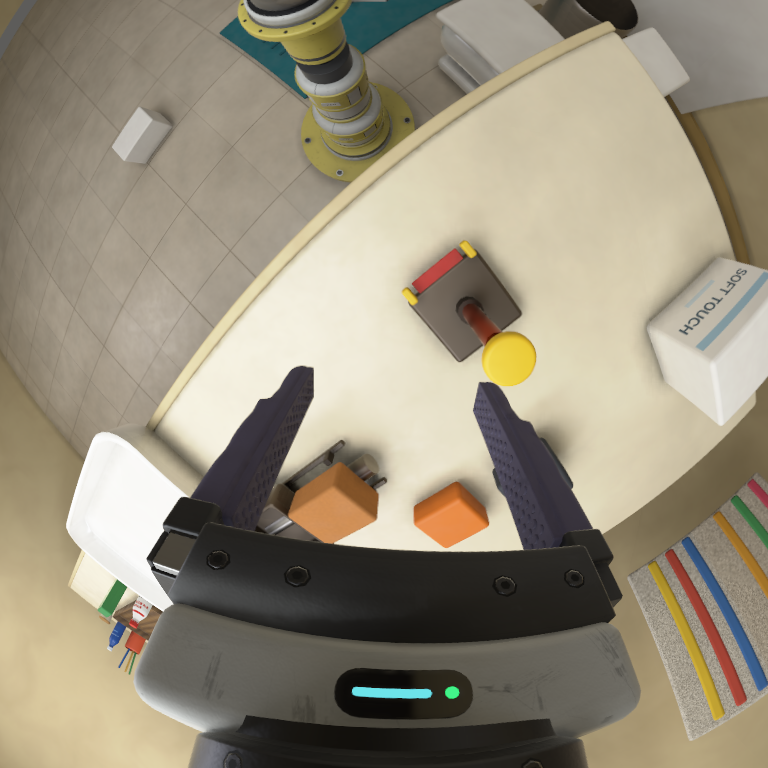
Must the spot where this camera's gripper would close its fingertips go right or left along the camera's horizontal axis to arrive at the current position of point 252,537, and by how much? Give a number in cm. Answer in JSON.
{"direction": "left", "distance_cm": 3.1}

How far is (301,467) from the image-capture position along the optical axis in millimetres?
560

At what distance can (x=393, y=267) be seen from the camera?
1.360 feet

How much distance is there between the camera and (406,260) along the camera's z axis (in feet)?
1.345

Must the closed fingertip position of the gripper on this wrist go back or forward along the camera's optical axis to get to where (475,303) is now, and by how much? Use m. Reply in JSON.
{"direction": "forward", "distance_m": 0.220}

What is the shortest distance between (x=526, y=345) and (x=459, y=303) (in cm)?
17.2

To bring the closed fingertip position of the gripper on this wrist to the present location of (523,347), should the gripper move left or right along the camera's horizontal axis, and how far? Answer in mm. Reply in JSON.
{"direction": "right", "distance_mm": 100}

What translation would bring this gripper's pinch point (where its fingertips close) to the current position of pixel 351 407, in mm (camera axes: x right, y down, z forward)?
(-54, 32, 336)

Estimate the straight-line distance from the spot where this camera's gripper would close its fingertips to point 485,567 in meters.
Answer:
0.118

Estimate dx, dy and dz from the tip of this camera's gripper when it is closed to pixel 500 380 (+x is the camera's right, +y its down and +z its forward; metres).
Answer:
(0.085, -0.005, 0.087)

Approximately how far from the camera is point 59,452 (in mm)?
1696

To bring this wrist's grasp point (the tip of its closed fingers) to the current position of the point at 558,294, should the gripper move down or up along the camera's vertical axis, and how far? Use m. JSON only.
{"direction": "up", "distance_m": 0.125}

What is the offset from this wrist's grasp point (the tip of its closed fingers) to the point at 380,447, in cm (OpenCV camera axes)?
(-1.1, 9.8, 36.6)

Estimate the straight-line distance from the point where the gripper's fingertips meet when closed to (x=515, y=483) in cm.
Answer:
8.0

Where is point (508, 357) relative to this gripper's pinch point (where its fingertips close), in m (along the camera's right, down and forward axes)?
(0.088, -0.023, 0.078)

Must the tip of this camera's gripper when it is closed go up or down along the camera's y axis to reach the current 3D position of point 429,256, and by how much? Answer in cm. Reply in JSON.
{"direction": "up", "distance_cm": 16.3}

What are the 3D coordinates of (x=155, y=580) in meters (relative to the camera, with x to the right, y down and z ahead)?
(-0.761, 0.654, 0.826)

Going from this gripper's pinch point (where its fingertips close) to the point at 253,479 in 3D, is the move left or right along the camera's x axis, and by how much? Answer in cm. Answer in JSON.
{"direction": "left", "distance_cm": 4.3}

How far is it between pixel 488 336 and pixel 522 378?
52 millimetres
